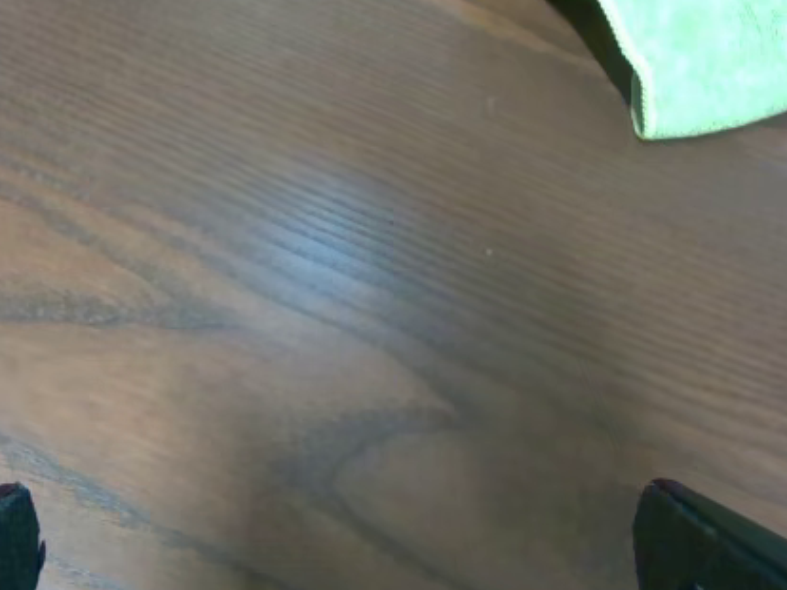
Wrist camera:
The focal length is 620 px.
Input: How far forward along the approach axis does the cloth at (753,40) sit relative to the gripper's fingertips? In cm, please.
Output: The gripper's remaining advance to be level with the cloth at (753,40) is 22.4 cm.
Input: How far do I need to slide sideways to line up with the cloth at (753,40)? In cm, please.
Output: For the fingers to line up with the cloth at (753,40), the hand should shift 18.7 cm to the right.
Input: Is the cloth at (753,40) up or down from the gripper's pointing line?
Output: In the gripper's frame, the vertical direction toward the cloth at (753,40) is up.
